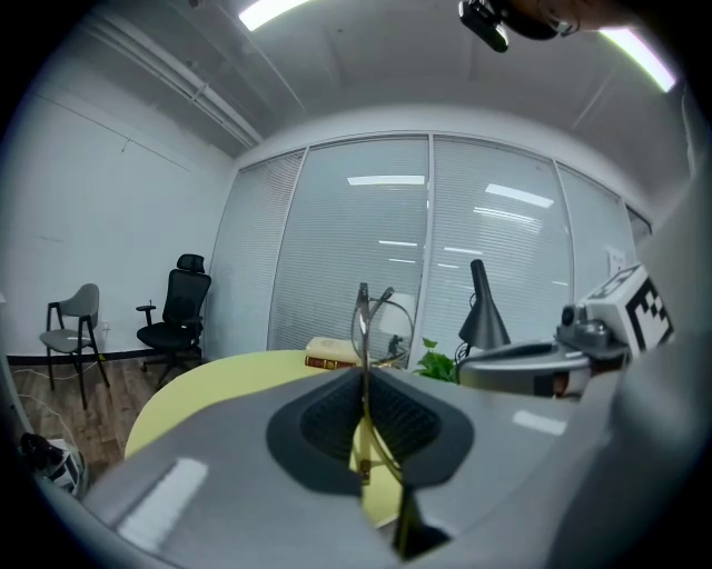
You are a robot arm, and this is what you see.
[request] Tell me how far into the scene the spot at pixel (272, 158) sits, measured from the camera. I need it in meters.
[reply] The spot at pixel (272, 158) sits about 1.459m away.
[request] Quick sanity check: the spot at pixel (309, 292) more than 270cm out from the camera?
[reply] no
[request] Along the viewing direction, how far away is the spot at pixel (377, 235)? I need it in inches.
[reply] It's roughly 41.5in from the lens.
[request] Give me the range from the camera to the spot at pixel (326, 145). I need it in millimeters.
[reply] The depth is 1275mm.
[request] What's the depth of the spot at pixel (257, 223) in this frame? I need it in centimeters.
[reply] Maybe 138.4cm.
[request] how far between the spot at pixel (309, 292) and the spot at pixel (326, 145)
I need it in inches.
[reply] Roughly 53.3in.
